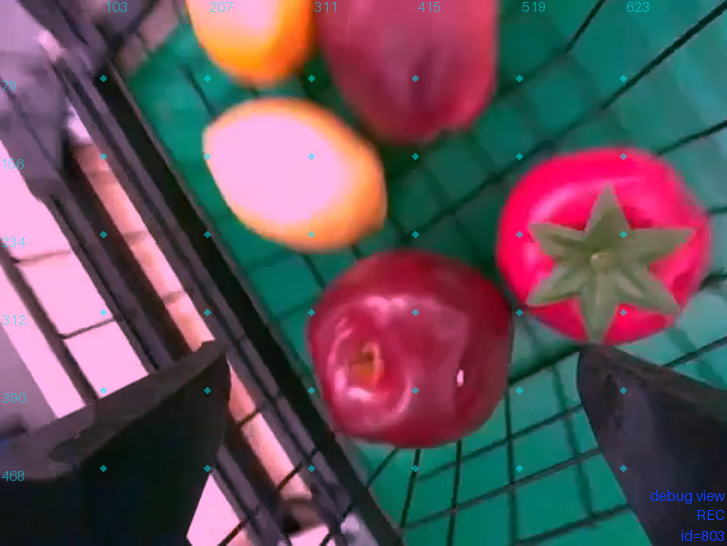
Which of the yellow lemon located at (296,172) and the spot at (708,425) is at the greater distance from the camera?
That's the yellow lemon located at (296,172).
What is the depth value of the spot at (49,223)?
27.8 cm from the camera.
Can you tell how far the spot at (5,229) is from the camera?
Maybe 29.7 cm.
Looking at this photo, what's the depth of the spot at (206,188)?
Roughly 26.3 cm.
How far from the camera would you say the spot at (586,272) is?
Somewhere near 14.9 cm.
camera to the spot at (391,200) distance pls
Approximately 23.2 cm.
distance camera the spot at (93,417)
It's 7.0 cm away.
